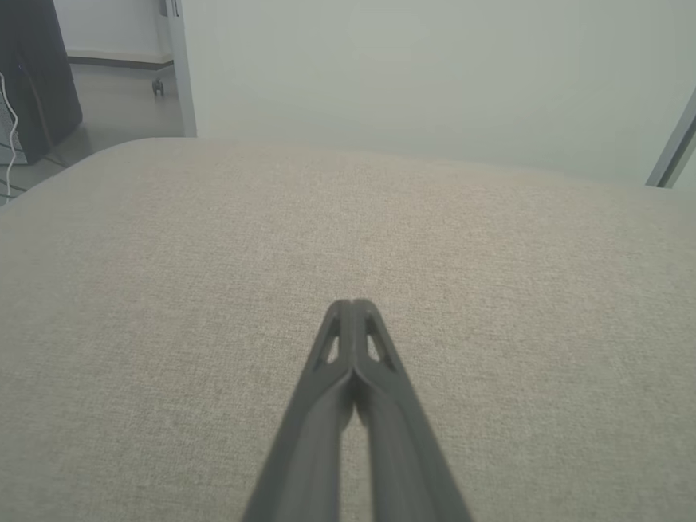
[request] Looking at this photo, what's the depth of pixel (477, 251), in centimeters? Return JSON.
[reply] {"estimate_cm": 31}
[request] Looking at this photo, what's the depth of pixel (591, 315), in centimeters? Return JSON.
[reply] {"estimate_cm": 26}
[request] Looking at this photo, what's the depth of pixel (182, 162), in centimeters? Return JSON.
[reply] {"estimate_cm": 43}
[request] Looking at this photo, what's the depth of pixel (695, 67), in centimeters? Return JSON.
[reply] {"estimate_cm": 65}
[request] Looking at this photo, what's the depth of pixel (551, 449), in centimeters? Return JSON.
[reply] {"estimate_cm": 20}
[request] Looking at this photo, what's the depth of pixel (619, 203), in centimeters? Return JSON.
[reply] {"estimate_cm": 41}
